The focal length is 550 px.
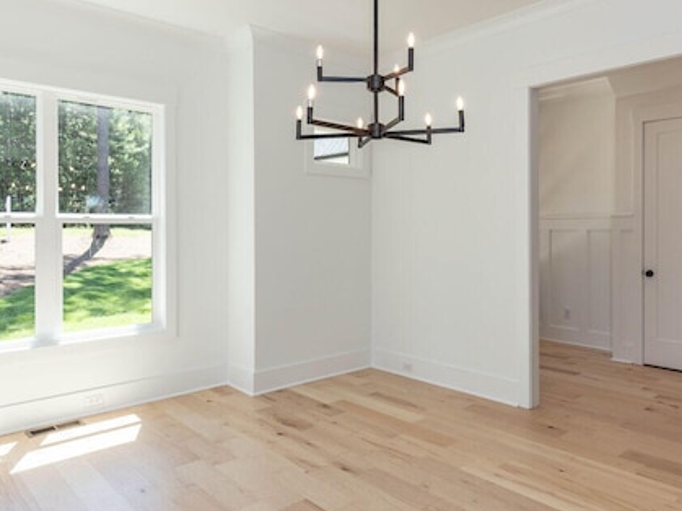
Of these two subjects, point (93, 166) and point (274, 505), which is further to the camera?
point (93, 166)

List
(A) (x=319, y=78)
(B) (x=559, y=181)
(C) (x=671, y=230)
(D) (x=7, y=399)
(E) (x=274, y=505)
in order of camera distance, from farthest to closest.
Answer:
1. (B) (x=559, y=181)
2. (C) (x=671, y=230)
3. (D) (x=7, y=399)
4. (E) (x=274, y=505)
5. (A) (x=319, y=78)

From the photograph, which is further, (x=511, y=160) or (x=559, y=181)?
(x=559, y=181)

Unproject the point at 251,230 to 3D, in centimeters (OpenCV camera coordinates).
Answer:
(-69, -21, 440)

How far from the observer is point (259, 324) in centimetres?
444

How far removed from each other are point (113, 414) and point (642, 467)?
11.3ft

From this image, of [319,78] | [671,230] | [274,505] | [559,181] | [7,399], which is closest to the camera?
[319,78]

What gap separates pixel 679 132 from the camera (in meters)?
4.71

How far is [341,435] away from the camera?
11.7 feet

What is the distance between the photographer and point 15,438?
372 centimetres

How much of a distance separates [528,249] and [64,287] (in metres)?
3.28

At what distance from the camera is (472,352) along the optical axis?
4331 millimetres

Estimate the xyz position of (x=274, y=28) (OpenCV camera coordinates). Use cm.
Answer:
(-51, -178, 424)

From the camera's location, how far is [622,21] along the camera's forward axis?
324 centimetres

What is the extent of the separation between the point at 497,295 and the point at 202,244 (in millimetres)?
2377

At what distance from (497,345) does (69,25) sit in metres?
3.83

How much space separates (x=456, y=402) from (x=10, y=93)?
3.75 m

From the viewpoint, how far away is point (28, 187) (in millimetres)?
3837

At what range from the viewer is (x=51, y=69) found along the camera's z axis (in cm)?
377

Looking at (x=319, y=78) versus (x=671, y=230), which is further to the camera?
(x=671, y=230)

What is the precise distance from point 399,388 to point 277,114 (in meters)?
2.44

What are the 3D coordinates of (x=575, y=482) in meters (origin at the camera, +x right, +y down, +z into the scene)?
(1.21, 1.17, 2.81)

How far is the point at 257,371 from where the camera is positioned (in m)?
4.44
